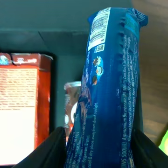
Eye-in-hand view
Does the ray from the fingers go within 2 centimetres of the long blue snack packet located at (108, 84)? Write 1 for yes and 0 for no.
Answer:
0
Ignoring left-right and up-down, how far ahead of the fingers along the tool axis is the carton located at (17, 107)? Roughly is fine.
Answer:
9 centimetres
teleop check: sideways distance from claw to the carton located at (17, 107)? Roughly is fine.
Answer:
left: 10 centimetres
